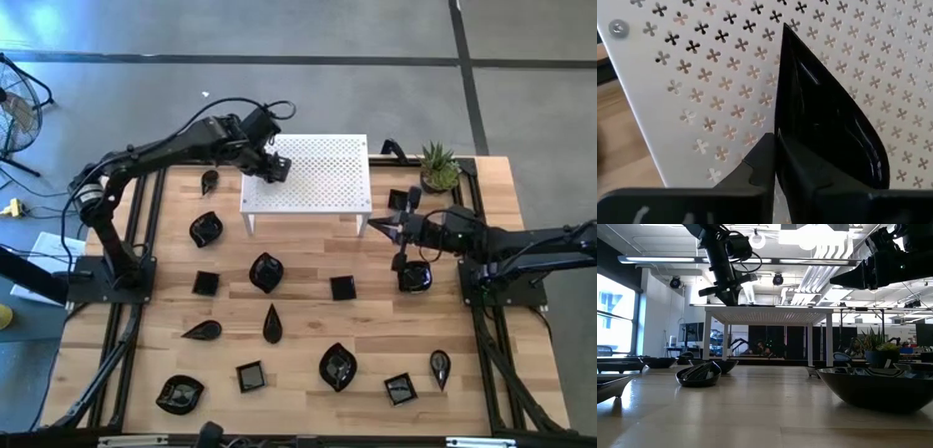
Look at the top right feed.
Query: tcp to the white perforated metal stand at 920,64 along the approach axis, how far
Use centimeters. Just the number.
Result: 2.3
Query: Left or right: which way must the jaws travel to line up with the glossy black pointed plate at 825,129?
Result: right
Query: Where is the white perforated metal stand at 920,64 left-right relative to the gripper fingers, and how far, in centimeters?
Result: right by 7.8
